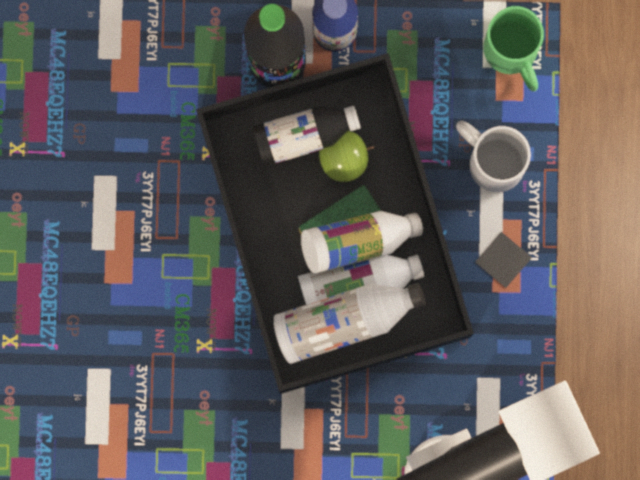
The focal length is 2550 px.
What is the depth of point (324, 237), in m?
3.232
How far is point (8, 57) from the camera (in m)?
3.378
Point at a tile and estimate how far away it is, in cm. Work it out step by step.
Position in the image: (503, 259)
Edges: (488, 246), (518, 272)
Apparent size = √((518 − 488)² + (272 − 246)²) = 40 px
Physical size ≈ 5.2 cm
Distance from the camera = focal length × physical size / apparent size = 2550 × 5.2 / 40 = 331.5 cm
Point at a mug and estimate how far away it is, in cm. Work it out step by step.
Position in the image: (496, 156)
Edges: (490, 129), (509, 189)
Apparent size = √((509 − 490)² + (189 − 129)²) = 63 px
Physical size ≈ 8.2 cm
Distance from the camera = focal length × physical size / apparent size = 2550 × 8.2 / 63 = 331.9 cm
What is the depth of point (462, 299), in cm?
326.5
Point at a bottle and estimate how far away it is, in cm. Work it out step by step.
Position in the image: (357, 239)
Edges: (303, 253), (421, 223)
Apparent size = √((421 − 303)² + (253 − 223)²) = 122 px
Physical size ≈ 15.8 cm
Distance from the camera = focal length × physical size / apparent size = 2550 × 15.8 / 122 = 330.2 cm
